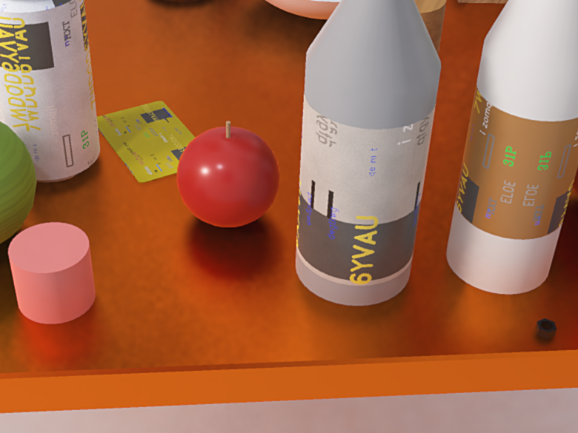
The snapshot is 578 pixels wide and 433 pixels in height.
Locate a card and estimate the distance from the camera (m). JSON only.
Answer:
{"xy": [147, 139], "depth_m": 0.644}

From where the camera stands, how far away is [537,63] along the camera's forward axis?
449 millimetres

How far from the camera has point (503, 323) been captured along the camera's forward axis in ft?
1.695

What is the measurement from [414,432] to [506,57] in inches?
48.16

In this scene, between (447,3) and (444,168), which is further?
(447,3)

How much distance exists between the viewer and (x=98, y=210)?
0.582m

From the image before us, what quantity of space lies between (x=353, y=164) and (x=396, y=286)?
0.304 ft

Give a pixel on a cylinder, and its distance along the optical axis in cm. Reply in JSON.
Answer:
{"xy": [52, 272], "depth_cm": 48.3}

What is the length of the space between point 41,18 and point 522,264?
0.979 feet

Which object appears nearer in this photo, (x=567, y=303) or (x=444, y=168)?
(x=567, y=303)

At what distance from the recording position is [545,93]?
45.5 centimetres

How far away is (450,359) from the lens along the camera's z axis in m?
0.497

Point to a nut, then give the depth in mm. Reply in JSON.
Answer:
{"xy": [546, 325], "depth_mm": 514}

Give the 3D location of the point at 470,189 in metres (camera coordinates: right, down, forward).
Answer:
(0.098, -0.015, 0.511)

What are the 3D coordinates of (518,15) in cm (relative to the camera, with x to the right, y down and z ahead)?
(10.9, -9.6, 45.1)

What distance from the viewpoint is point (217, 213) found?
54.6 centimetres

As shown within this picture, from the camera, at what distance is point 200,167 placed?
21.26 inches

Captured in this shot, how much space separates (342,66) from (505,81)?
82mm

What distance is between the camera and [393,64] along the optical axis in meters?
0.439

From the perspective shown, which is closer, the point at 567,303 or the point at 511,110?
the point at 511,110
